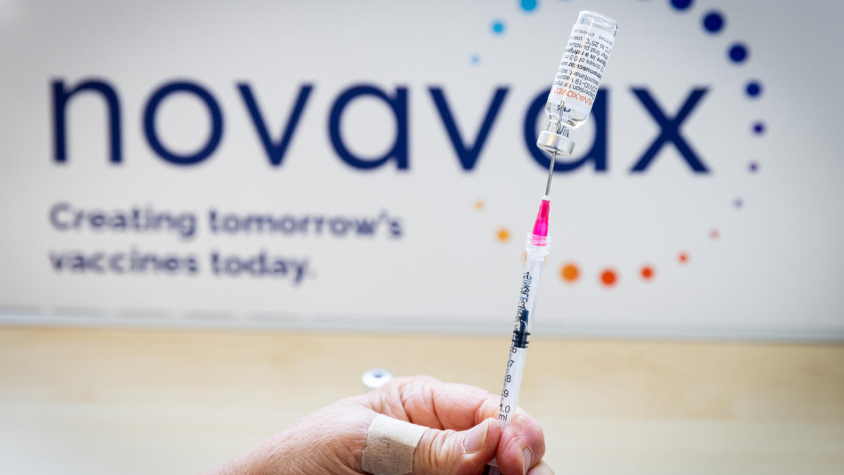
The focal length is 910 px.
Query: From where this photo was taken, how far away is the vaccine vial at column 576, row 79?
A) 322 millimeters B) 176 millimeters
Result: A) 322 millimeters
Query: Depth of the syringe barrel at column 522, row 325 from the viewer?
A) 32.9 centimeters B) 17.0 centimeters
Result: A) 32.9 centimeters
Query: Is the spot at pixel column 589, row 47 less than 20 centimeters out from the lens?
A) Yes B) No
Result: B) No
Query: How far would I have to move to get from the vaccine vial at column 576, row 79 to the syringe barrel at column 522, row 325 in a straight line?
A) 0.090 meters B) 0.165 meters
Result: A) 0.090 meters
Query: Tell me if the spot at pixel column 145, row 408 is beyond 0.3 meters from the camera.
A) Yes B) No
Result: A) Yes
